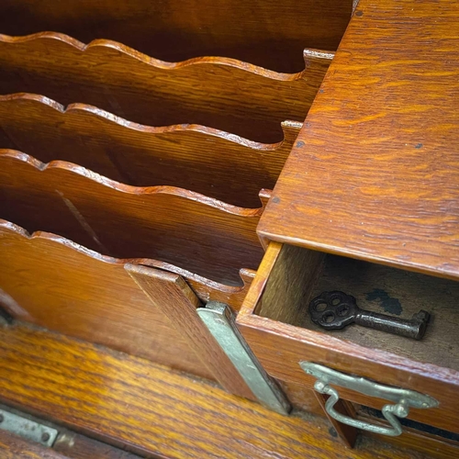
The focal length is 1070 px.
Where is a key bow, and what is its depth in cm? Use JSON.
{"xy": [333, 309], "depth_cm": 53.3}
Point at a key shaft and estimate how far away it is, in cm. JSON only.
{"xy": [395, 323], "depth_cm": 52.0}
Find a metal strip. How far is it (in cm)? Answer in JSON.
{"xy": [242, 356], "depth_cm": 56.7}
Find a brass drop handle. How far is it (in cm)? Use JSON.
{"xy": [371, 391], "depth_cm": 46.6}
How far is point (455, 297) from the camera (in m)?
0.531
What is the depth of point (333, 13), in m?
0.596
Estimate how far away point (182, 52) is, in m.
0.677
